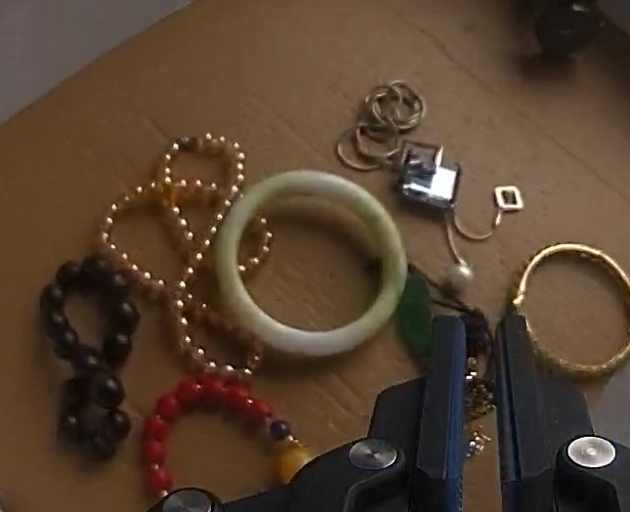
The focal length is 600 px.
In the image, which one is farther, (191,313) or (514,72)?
(514,72)

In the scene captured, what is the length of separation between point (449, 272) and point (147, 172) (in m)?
0.144

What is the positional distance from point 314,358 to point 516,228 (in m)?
0.116

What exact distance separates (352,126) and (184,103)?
85 mm

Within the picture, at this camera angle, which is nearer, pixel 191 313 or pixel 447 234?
pixel 191 313

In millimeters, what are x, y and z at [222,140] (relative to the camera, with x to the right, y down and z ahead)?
(-45, -52, 277)

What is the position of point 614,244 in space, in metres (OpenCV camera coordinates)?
(0.151, -0.004, 0.279)

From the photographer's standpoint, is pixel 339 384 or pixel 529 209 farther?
pixel 529 209

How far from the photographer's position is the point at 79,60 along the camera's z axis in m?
0.286

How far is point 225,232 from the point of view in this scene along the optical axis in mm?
244

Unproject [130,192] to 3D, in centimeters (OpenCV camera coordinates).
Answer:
(-8.4, -2.6, 26.2)

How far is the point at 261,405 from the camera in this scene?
22.9cm

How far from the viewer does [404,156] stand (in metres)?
0.281

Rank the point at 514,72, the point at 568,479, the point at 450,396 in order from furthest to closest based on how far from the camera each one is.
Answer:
the point at 514,72 → the point at 450,396 → the point at 568,479

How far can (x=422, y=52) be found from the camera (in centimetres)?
32.0

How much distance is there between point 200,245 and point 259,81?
99mm

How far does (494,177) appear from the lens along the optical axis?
0.949 feet

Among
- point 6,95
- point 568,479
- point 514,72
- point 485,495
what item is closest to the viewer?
point 568,479

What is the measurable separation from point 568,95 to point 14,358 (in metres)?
0.321

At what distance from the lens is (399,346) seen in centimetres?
24.9

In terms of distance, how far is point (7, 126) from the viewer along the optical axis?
0.273m

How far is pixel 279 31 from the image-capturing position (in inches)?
12.39

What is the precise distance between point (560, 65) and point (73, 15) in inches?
10.89
